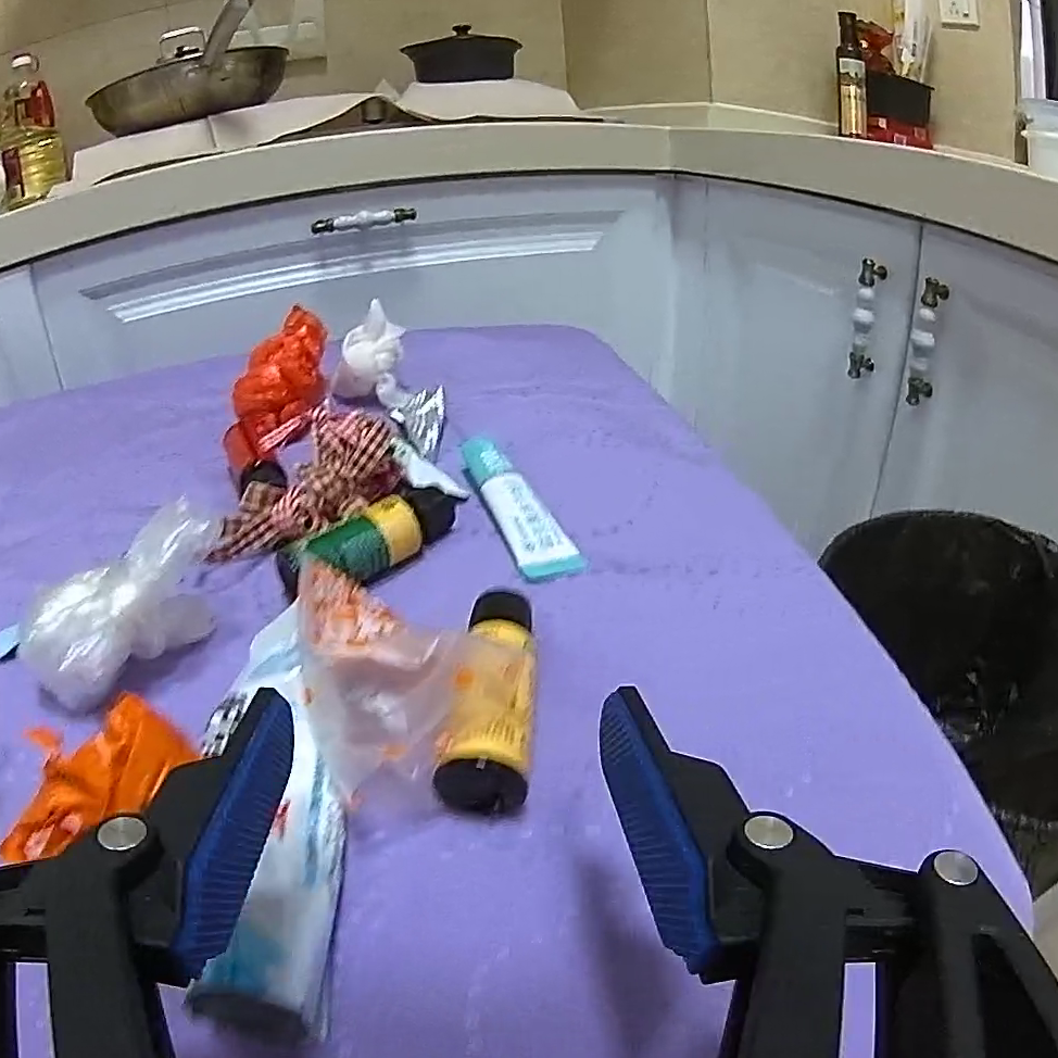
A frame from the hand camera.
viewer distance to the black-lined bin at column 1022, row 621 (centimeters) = 35.3
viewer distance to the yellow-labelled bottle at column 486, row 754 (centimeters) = 15.4
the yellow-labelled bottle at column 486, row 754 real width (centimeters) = 2.0
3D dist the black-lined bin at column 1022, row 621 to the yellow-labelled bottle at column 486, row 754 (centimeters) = 45.5
